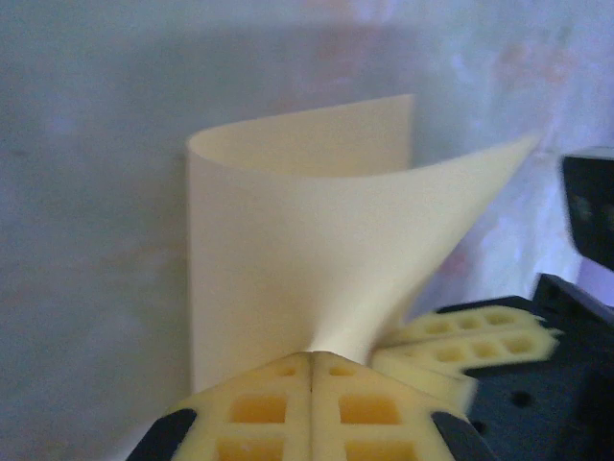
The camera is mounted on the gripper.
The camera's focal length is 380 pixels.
Camera distance of point (418, 334)? Round it.
Answer: 6 in
Is it point (295, 207) or point (486, 40) that's closer to the camera?
Answer: Point (295, 207)
ok so point (568, 127) and point (548, 270), which one is further away from the camera in this shot
Answer: Point (548, 270)
what depth is point (547, 215) at
Round it.
Answer: 12 in
Report the depth value at point (321, 70). Round it.
Answer: 4 in
need distance point (418, 334) to point (295, 207)
Round it.
Answer: 3 in
